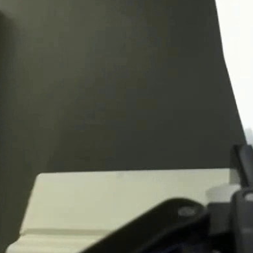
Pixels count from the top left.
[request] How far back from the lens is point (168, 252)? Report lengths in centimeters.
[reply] 11.0 cm
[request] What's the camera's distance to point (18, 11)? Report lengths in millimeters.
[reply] 375 mm
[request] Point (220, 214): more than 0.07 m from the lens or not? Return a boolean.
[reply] True
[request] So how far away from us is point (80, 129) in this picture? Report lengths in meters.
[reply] 0.315 m
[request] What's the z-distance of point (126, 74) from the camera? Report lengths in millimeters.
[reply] 314 mm
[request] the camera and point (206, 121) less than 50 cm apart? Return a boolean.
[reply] True
